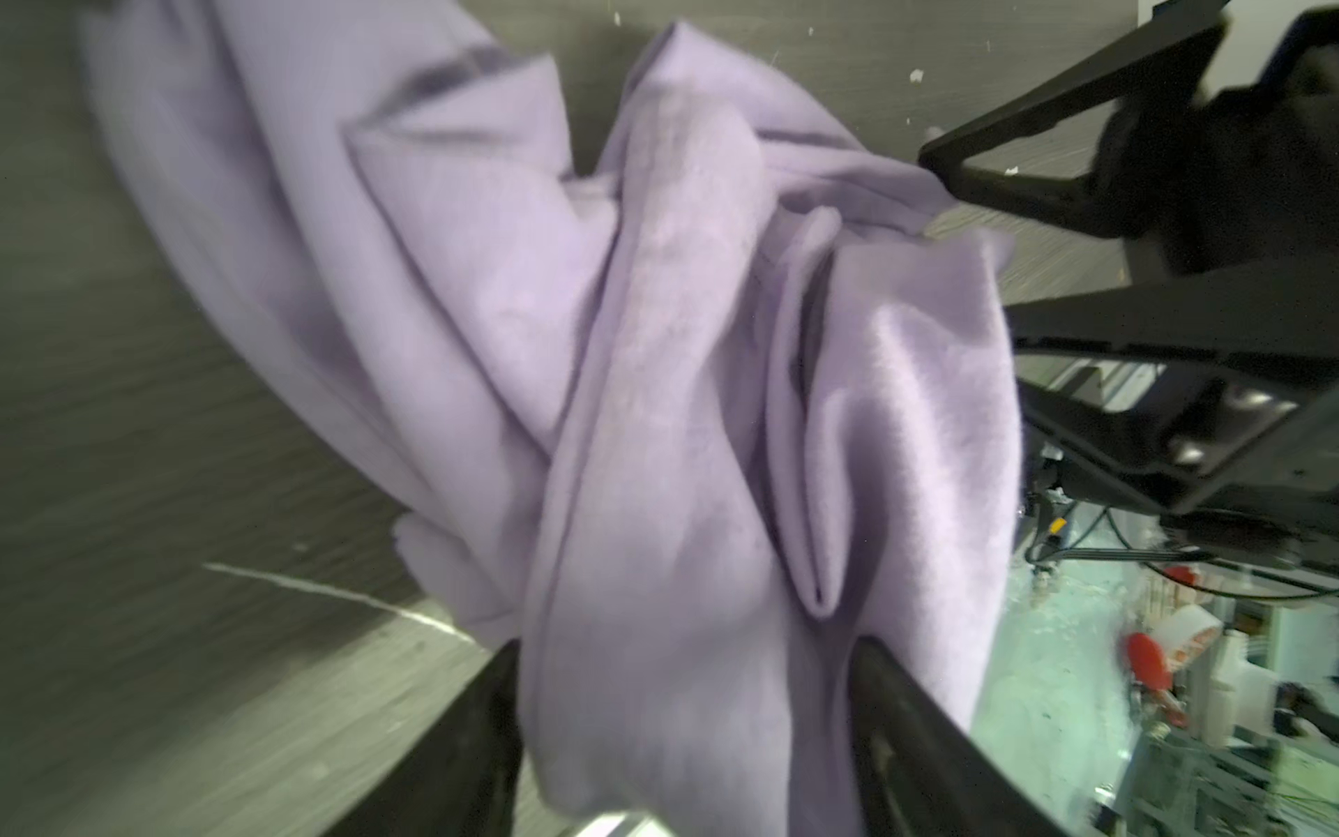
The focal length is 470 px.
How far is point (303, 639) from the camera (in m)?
0.112
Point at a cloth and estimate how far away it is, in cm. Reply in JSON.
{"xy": [653, 364], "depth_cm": 8.4}
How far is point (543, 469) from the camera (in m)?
0.091
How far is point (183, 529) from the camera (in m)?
0.099
